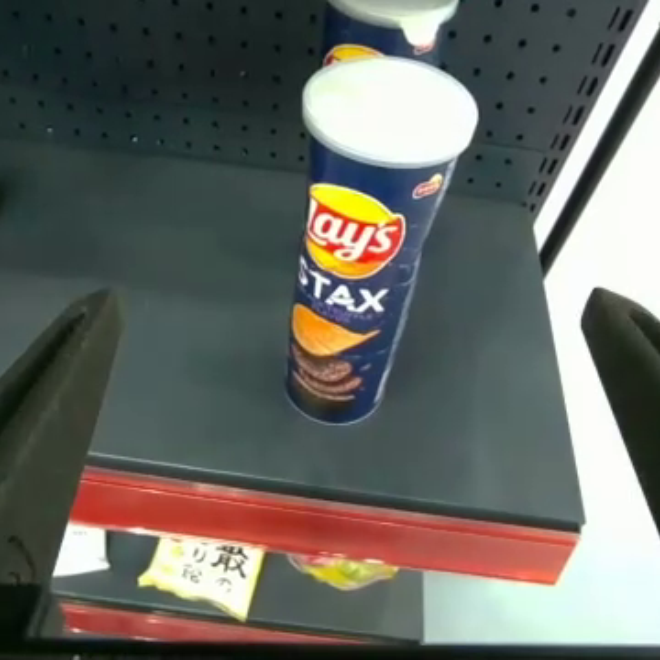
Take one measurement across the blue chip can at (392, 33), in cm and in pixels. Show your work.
Physical span: about 6.0 cm
Endpoints: (325, 33), (442, 33)
Apparent span = 442 - 325 = 117 px
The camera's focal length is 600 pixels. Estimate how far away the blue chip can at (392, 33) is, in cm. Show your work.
Depth = focal length * physical span / apparent span = 600 * 6.0 / 117 = 30.8 cm
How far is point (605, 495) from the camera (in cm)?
135.1
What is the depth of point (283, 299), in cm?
44.0
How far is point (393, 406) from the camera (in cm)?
38.8
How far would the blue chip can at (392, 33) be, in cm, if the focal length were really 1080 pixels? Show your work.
Depth = focal length * physical span / apparent span = 1080 * 6.0 / 117 = 55.4 cm
